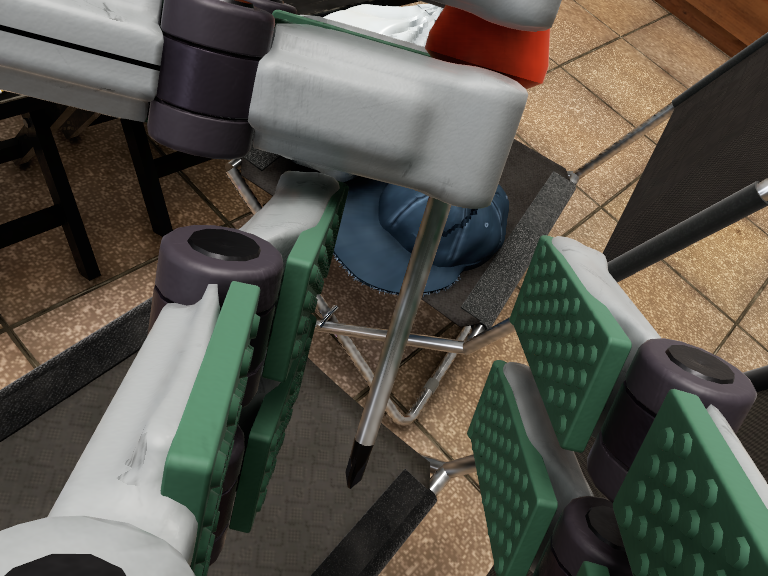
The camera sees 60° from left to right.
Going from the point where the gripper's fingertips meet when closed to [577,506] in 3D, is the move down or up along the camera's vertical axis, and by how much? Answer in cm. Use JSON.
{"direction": "down", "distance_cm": 2.1}

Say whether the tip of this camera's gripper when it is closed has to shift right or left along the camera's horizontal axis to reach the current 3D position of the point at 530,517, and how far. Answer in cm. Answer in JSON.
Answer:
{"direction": "right", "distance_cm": 1.8}

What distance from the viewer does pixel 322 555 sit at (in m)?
0.636

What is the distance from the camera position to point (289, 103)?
0.329 feet

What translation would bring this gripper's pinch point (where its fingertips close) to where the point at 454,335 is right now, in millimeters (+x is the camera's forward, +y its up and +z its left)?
(1101, -74, -124)

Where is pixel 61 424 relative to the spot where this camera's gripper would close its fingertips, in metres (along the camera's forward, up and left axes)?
(0.504, -0.116, 0.310)

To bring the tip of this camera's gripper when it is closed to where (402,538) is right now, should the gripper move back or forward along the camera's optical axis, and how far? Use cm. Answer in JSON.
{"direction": "forward", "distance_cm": 54.1}

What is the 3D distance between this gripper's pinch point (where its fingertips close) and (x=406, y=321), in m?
0.015

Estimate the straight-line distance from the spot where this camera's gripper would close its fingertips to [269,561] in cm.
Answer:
55.8

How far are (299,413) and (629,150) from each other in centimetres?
140.5

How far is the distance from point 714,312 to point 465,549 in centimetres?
87.1

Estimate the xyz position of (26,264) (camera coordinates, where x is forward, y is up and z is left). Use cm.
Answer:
(104.3, 3.7, 55.6)

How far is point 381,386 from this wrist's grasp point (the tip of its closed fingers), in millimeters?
23

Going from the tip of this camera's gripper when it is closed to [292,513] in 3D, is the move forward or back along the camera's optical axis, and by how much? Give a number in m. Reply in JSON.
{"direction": "forward", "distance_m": 0.525}

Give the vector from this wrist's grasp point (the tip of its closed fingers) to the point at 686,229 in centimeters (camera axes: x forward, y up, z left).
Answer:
(47.1, 6.5, -26.5)

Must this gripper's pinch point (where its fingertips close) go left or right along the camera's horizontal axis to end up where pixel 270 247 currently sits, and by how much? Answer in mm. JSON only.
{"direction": "left", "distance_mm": 21}

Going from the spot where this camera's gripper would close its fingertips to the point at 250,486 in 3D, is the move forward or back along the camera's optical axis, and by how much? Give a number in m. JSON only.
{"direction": "back", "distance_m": 0.022}

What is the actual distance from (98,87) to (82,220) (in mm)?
1129

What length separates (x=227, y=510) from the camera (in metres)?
0.101

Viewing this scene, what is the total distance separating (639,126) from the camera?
1.038 m
